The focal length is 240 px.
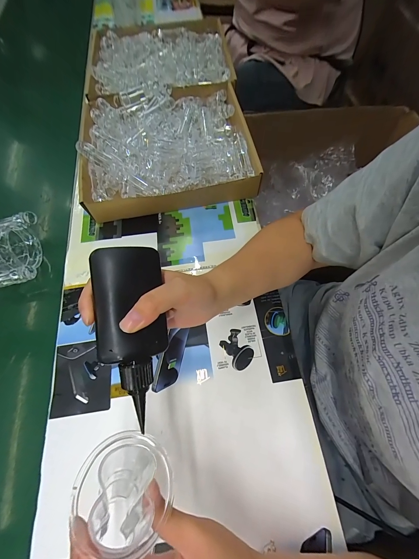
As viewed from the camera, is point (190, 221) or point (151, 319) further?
point (190, 221)

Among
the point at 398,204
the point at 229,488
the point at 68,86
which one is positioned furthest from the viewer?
the point at 68,86

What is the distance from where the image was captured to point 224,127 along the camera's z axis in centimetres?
47.3

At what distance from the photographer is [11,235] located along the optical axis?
0.41 meters

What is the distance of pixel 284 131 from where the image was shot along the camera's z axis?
2.332ft

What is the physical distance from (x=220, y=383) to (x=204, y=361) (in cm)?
3.5

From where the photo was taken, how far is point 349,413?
338 mm

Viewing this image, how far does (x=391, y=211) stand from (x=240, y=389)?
0.875ft

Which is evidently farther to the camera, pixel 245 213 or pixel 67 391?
pixel 245 213

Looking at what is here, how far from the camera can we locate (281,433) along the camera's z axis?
302 mm

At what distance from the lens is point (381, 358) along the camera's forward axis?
10.06 inches

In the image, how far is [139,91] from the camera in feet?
1.63

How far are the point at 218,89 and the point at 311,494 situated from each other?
700 millimetres

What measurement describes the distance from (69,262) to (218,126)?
1.232ft

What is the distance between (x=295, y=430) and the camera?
30.2 centimetres

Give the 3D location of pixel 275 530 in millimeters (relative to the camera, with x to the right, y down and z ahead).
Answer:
(72, 275, 268)

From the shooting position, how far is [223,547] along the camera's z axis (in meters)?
0.19

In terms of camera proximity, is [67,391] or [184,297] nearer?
[184,297]

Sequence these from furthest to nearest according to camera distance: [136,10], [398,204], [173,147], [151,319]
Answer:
[136,10]
[173,147]
[398,204]
[151,319]

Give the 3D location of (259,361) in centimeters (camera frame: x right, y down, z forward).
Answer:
(6.9, 11.3, 33.9)

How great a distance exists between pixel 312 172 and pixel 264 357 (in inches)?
24.83

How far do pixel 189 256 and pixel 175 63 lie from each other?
0.45m

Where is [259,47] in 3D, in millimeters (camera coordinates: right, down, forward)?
(145, -678, 717)
